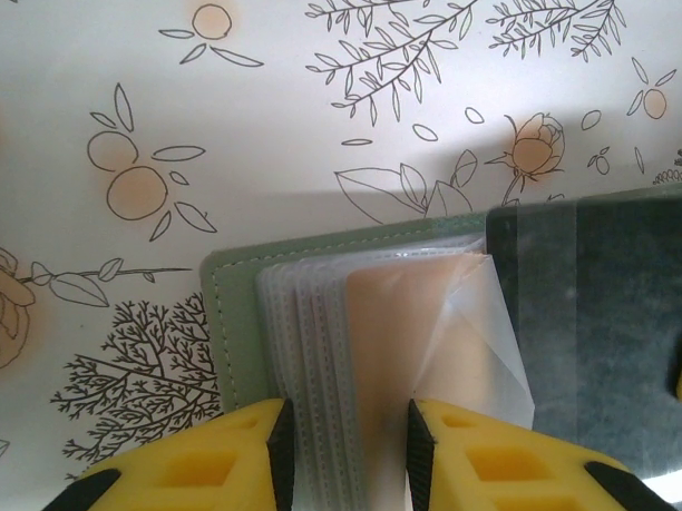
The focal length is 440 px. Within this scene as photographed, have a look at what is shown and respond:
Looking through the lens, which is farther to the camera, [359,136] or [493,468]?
[359,136]

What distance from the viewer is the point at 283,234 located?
104mm

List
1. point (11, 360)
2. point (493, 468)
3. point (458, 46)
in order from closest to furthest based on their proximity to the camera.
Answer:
point (493, 468)
point (11, 360)
point (458, 46)

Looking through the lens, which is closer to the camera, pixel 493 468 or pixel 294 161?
pixel 493 468

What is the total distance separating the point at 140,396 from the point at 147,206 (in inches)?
1.68

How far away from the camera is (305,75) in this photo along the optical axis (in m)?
0.105

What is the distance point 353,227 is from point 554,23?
8.4cm

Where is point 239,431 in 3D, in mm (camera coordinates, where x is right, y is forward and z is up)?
(-18, 75, -31)

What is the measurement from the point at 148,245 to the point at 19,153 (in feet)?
0.102

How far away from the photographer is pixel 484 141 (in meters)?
0.118

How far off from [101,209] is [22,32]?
0.126 feet

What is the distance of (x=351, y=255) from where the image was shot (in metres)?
0.099

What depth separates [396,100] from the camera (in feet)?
0.365

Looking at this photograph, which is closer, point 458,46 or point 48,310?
point 48,310

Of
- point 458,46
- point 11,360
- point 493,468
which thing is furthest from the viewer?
point 458,46

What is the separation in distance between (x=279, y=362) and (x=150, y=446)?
0.102 ft

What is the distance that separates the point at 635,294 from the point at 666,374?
0.022 metres

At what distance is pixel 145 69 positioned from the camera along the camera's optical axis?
0.312 feet

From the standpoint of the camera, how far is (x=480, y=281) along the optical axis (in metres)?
0.097

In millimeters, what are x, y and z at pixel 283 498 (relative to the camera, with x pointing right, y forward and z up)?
(-11, 81, -46)

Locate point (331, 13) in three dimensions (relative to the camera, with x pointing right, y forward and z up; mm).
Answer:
(-2, 106, 59)

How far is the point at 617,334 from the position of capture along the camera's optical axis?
0.098m

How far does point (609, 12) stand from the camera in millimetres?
129
